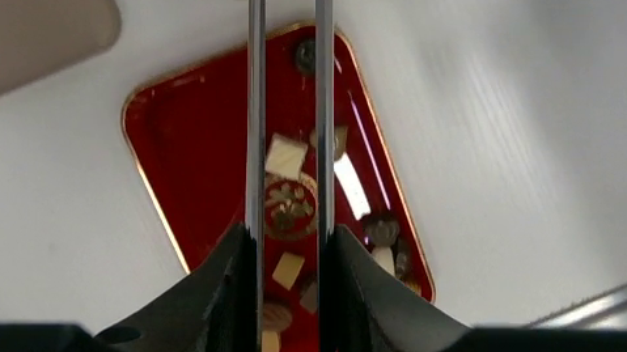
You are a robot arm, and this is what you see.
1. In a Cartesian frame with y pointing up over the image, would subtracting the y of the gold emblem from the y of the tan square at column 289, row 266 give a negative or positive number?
negative
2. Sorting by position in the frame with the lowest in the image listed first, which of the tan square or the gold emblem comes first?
the tan square
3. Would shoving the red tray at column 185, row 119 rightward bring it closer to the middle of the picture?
yes
